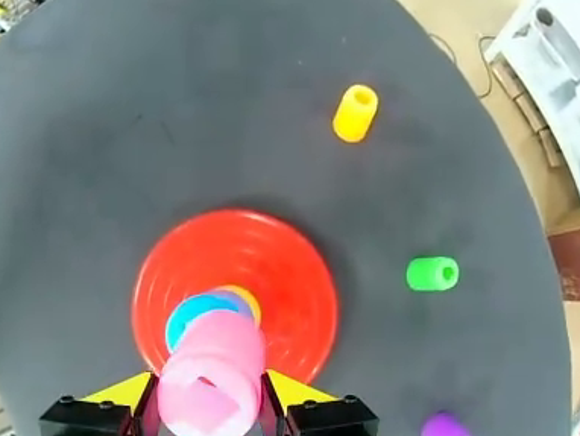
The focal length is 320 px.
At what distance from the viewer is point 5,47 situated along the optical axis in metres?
0.315

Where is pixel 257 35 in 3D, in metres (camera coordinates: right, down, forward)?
(-0.025, -0.198, 0.307)

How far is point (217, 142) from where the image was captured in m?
0.284

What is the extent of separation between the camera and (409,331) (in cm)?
25.9

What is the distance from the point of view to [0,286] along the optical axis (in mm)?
252

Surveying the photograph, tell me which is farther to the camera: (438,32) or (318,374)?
(438,32)

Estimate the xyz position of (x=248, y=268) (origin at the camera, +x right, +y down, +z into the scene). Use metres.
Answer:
(-0.032, 0.038, 0.243)

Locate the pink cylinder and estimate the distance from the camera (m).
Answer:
(211, 375), 0.091 m

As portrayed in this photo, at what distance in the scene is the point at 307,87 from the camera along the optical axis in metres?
0.296

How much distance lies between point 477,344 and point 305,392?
0.251 meters

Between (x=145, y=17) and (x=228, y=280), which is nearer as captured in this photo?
(x=228, y=280)

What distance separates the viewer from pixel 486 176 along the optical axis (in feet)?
0.936

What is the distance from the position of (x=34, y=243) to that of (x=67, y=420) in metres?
0.296

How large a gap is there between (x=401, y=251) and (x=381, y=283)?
0.109ft

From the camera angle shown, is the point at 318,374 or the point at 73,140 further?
the point at 73,140

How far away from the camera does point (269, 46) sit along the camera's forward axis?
0.998 feet

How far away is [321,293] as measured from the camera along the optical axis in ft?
0.807

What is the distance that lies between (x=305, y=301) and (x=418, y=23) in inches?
13.57
